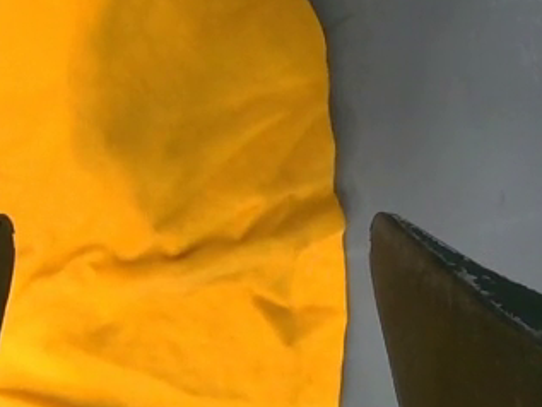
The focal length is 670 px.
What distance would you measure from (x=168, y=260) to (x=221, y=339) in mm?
31

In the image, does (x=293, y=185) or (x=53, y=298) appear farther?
(x=53, y=298)

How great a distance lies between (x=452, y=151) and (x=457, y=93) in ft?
0.05

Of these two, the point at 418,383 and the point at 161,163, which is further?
the point at 161,163

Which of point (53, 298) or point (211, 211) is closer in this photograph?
point (211, 211)

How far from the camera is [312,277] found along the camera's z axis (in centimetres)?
20.1

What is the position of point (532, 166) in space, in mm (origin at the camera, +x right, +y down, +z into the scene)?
(67, -10, 180)

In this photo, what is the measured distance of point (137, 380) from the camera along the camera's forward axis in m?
0.23

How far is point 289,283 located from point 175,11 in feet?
0.28

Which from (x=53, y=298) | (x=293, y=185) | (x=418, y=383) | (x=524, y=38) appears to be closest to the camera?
(x=418, y=383)

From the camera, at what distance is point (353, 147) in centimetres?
18.7

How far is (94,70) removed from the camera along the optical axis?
18.4 centimetres

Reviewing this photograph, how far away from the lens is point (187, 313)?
215mm

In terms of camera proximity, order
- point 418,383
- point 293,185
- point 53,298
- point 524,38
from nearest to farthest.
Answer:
point 418,383 → point 524,38 → point 293,185 → point 53,298

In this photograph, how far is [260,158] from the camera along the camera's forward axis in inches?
7.34

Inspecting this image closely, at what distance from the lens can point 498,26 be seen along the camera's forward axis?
0.545 ft

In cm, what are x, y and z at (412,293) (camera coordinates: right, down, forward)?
(2.5, 1.6, 12.5)

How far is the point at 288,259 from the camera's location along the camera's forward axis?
199 millimetres

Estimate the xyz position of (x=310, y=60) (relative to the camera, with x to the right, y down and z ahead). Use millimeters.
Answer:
(10, -37, 174)

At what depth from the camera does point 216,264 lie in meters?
0.20

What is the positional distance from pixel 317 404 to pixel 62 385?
9.2 centimetres

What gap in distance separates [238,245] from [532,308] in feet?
0.37

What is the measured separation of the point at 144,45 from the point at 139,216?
5.4 centimetres
